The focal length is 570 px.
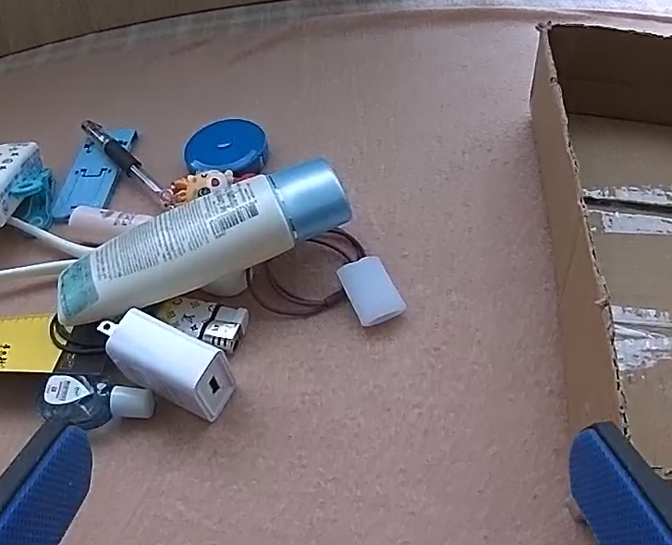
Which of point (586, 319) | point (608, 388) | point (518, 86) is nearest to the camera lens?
point (608, 388)

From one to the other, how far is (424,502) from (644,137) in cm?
25.6

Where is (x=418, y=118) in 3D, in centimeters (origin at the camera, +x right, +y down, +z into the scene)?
(5.1, -9.4, 34.0)

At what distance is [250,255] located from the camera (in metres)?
0.244

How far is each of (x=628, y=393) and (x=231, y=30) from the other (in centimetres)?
39.6

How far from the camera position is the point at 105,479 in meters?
0.219

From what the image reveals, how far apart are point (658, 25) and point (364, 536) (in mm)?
462

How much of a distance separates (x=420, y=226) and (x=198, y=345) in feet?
0.428

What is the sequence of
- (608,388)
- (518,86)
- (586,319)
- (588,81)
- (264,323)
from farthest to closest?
(518,86) → (588,81) → (264,323) → (586,319) → (608,388)

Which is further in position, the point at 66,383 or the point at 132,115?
the point at 132,115

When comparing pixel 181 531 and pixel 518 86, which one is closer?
pixel 181 531

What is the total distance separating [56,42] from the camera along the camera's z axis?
1.527 ft

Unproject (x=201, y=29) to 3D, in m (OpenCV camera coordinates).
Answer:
(-0.114, -0.207, 0.444)

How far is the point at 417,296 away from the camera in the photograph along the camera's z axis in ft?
0.862

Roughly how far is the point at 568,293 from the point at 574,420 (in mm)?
55

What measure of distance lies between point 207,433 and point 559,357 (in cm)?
15.6

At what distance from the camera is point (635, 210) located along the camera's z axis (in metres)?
0.276

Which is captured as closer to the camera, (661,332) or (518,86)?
(661,332)

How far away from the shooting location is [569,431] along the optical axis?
212 mm

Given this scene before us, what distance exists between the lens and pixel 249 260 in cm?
24.6

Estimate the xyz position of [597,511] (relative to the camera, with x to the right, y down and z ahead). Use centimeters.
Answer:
(4.9, 4.5, 9.3)

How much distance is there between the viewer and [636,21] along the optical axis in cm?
40.6

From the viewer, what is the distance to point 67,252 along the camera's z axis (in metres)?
0.298
